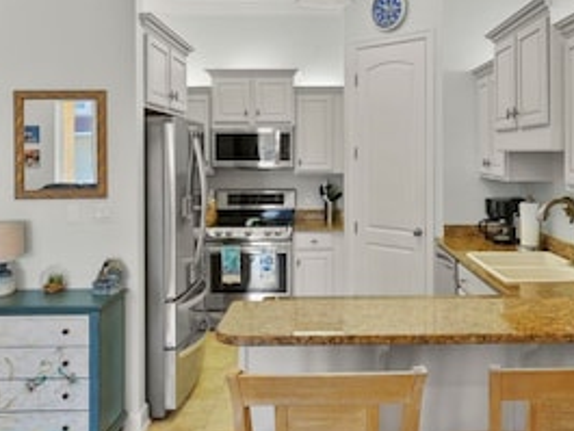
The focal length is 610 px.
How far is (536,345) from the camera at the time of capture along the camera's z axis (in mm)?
1777

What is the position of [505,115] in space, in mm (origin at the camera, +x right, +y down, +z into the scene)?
(1282, -587, 3384)

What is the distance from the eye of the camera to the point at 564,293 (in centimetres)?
236

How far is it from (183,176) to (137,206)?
465 mm

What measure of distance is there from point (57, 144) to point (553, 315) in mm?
2513

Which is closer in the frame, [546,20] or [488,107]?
[546,20]

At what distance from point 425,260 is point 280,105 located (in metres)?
1.90

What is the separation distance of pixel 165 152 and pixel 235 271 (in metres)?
2.05

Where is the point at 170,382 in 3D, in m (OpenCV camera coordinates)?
(-0.63, 0.90, 3.58)

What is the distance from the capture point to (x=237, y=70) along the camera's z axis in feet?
17.1

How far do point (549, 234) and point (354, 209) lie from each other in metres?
1.59

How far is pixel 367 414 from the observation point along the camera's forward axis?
4.54ft

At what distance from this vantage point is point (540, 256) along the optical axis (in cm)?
326

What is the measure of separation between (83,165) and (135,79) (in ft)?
1.71

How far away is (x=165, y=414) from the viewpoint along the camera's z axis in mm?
3628

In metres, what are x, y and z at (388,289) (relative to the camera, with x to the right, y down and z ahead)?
(0.79, 0.54, 4.65)

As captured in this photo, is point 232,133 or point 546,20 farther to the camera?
point 232,133

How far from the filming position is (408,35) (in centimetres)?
435

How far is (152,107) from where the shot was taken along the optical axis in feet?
11.4

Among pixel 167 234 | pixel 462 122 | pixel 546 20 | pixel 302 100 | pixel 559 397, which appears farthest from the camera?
pixel 302 100

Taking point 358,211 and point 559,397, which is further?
point 358,211

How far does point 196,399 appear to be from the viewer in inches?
153

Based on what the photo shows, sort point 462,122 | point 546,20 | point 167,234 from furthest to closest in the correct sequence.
1. point 462,122
2. point 167,234
3. point 546,20
